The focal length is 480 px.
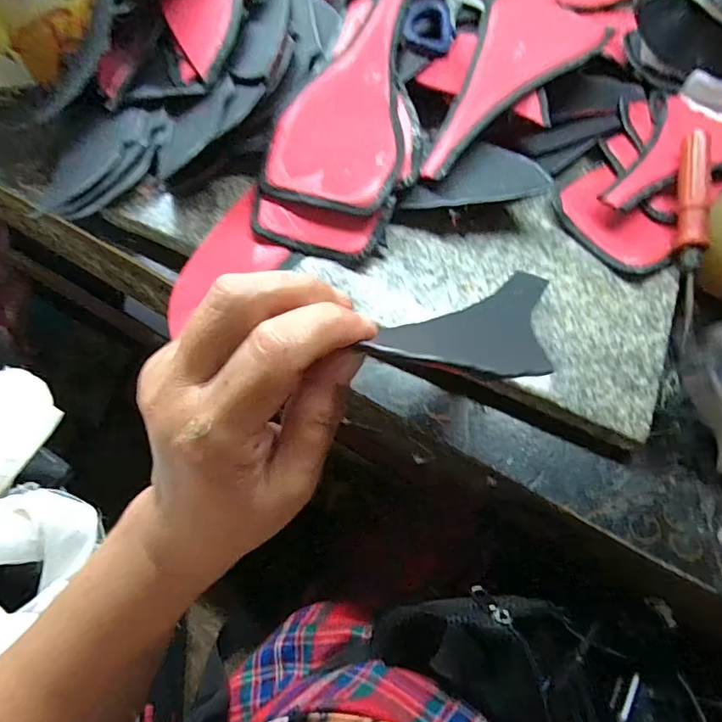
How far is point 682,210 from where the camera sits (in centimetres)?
35.8

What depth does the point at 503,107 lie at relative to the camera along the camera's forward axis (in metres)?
0.346

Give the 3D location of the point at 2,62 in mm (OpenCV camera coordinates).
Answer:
(-283, -235, 383)

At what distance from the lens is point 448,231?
0.358 m

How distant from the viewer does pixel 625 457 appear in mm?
309

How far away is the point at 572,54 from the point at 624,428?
279mm

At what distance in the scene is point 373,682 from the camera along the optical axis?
0.318 metres

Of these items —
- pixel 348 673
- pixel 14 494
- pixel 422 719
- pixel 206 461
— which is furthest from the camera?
pixel 14 494

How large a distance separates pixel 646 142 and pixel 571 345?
0.206 metres

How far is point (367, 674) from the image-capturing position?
0.324 meters

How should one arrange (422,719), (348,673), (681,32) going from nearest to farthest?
(422,719) < (348,673) < (681,32)

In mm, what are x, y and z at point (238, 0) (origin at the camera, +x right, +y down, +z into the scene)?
(-94, -277, 375)

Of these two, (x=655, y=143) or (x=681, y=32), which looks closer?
(x=655, y=143)

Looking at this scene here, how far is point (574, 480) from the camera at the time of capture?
0.301 metres

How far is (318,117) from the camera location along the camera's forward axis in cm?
35.3

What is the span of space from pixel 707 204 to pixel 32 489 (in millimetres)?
543

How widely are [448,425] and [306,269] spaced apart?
5.70 inches

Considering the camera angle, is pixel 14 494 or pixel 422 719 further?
pixel 14 494

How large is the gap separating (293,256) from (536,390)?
18.7cm

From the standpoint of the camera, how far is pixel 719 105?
1.403 ft

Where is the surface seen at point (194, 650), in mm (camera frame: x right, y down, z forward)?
(-162, 281, 460)

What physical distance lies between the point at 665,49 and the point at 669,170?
17.4 cm

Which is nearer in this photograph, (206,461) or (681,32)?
(206,461)
